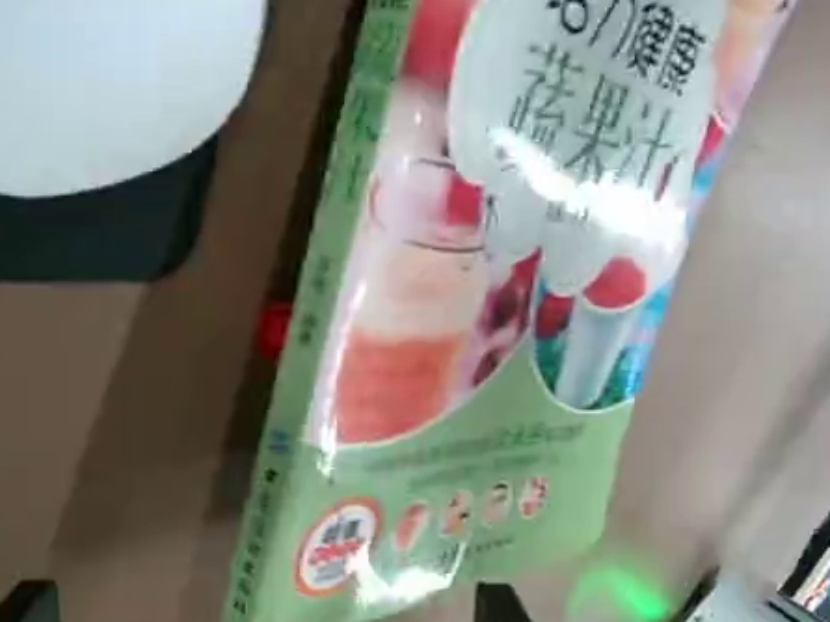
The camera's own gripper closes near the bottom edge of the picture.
(1) What's the distance from the claw tips to the colourful cover located at <561, 56>? Answer in a sentence.
Solution: The fingertips are 0.147 metres from the colourful cover located at <561, 56>.
